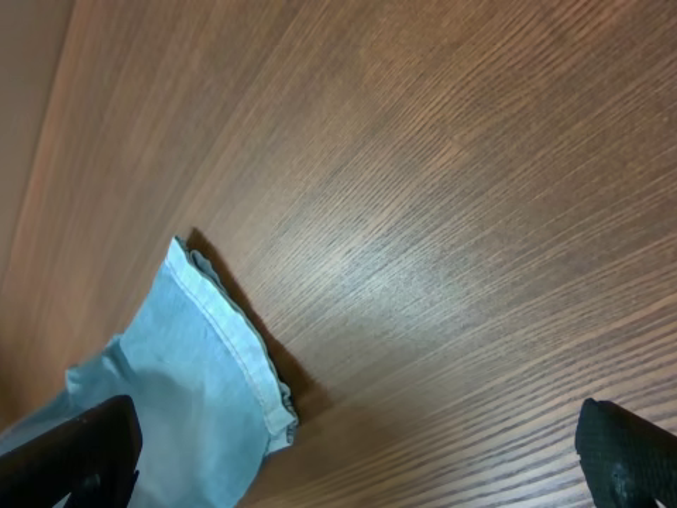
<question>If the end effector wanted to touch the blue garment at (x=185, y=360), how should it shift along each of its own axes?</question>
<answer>left by 0.182 m, then down by 0.211 m, then forward by 0.292 m</answer>
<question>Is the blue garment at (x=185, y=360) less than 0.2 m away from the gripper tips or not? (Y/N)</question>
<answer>N</answer>
